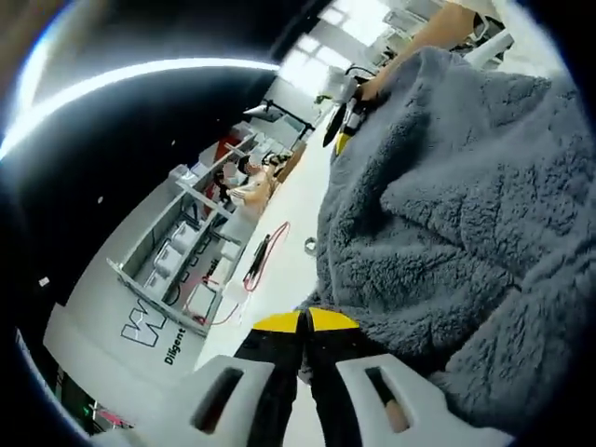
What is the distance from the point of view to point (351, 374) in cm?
4.9

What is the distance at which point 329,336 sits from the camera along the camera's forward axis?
77 mm

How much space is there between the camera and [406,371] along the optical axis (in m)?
0.04

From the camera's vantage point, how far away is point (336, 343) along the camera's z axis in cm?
7.2

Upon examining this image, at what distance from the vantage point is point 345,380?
47 millimetres

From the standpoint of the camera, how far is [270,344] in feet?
0.24

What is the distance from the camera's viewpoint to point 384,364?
0.05m

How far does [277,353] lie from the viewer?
6.7 cm
